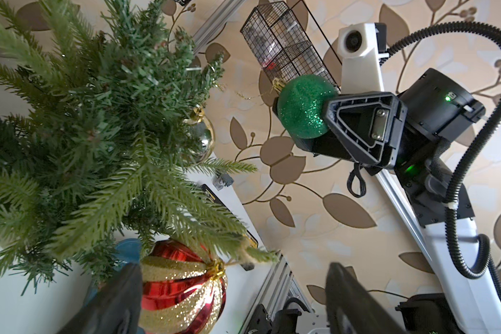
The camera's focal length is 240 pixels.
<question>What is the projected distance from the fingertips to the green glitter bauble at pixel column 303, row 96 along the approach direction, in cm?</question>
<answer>15.7 cm</answer>
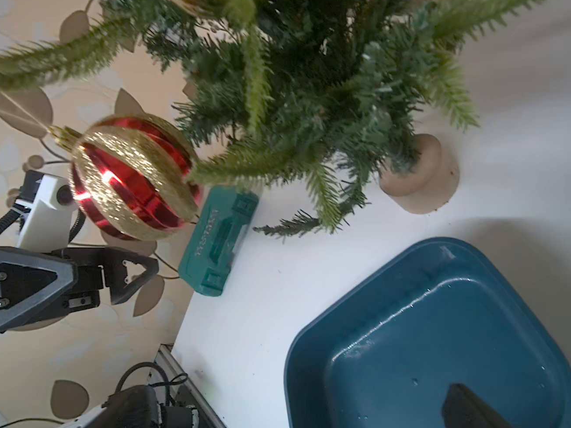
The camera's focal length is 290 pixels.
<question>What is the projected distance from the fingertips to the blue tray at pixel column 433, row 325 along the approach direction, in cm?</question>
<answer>17.2 cm</answer>
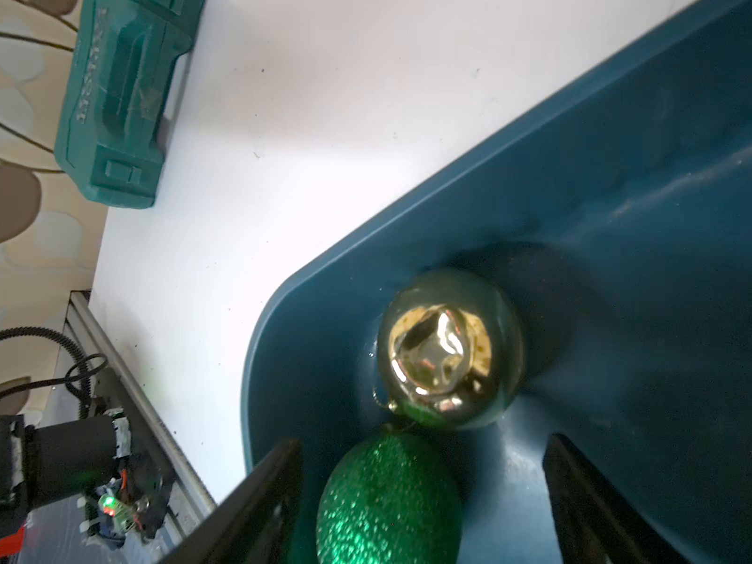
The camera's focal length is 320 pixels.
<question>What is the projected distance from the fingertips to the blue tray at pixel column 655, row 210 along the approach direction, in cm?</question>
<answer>5.2 cm</answer>
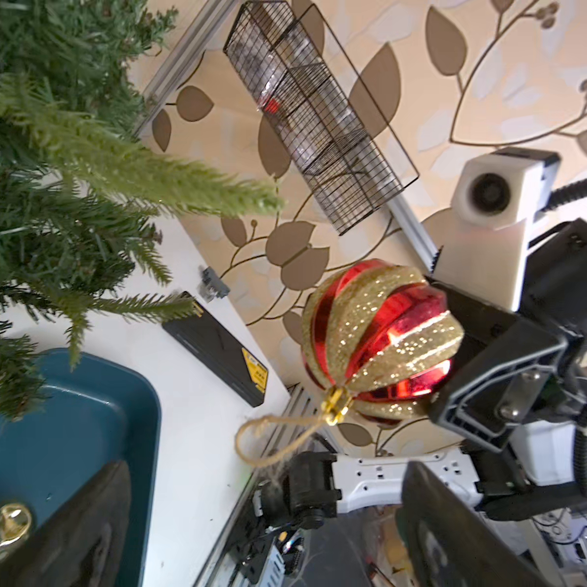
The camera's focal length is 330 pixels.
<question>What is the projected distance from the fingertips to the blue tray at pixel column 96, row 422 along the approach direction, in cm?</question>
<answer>23.3 cm</answer>
